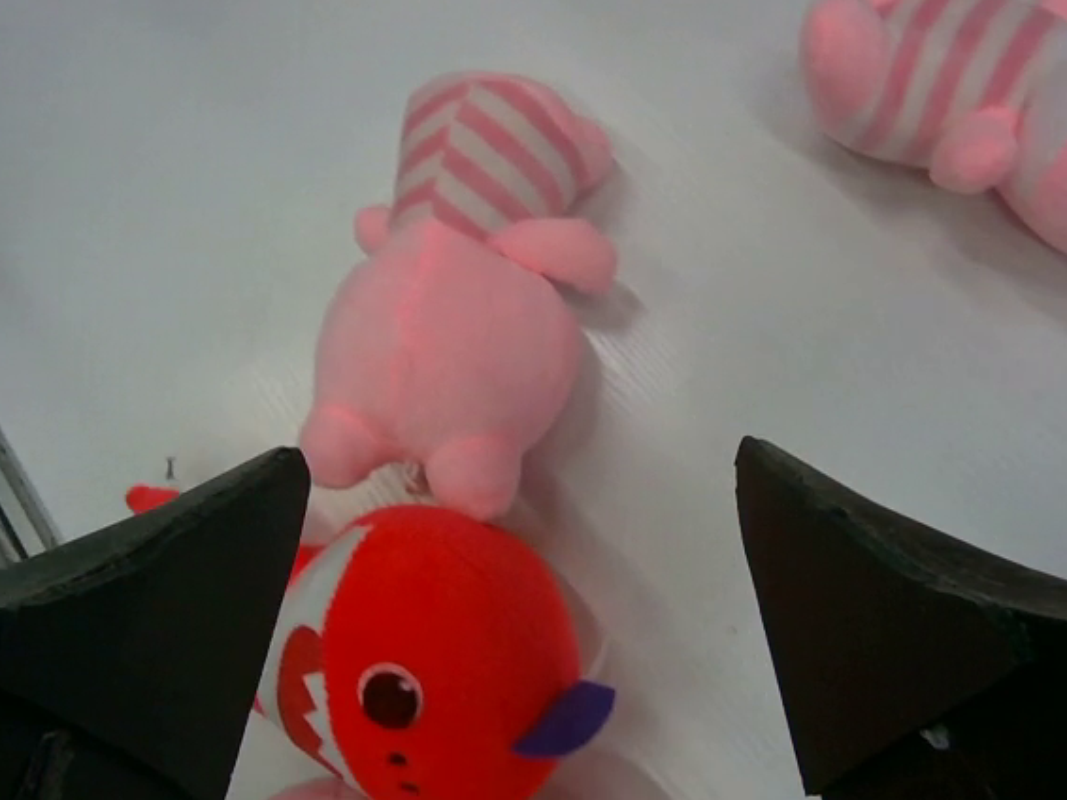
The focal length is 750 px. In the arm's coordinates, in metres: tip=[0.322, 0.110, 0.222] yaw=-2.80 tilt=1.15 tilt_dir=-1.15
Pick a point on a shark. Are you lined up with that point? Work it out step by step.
Shark: at (428, 659)
Where the gripper would land, going straight down: (619, 520)
Error right in the picture ≈ -0.056 m
Error up in the picture ≈ -0.050 m
Picture right, in the arm's axes = (cos(yaw), sin(yaw)) = (cos(-2.80), sin(-2.80)) = (-0.942, -0.335)
Picture up, in the arm's axes = (-sin(yaw), cos(yaw)) = (0.335, -0.942)
Move = error right × picture right + error up × picture up = -0.056 × (-0.942, -0.335) + (-0.050) × (0.335, -0.942) = (0.036, 0.066) m
New position = tip + move = (0.322, 0.110) + (0.036, 0.066) = (0.358, 0.176) m
Length of the move = √(0.036² + 0.066²) = 0.075 m
Lined up (within 0.02 m)? 0.075 ≥ 0.02, so no
